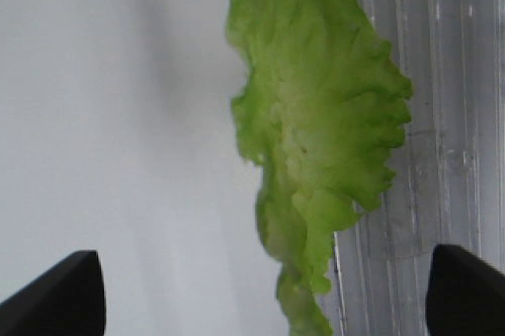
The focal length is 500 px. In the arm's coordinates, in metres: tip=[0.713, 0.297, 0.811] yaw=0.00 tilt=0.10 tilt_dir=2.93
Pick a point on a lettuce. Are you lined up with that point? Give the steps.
Lettuce: at (321, 113)
Going straight down, the gripper lands at: (280, 163)
Error right in the picture ≈ 0.013 m
Error up in the picture ≈ 0.025 m
Picture right, in the arm's axes = (cos(yaw), sin(yaw)) = (cos(0.00), sin(0.00)) = (1.000, 0.000)
Picture up, in the arm's axes = (-sin(yaw), cos(yaw)) = (0.000, 1.000)
Move = error right * picture right + error up * picture up = 0.013 * (1.000, 0.000) + 0.025 * (0.000, 1.000) = (0.013, 0.025) m
Target = tip + move = (0.713, 0.297) + (0.013, 0.025) = (0.726, 0.322) m
Distance to move = sqrt(0.013^2 + 0.025^2) = 0.028 m
Lined up (within 0.02 m)? 0.028 >= 0.02, so no
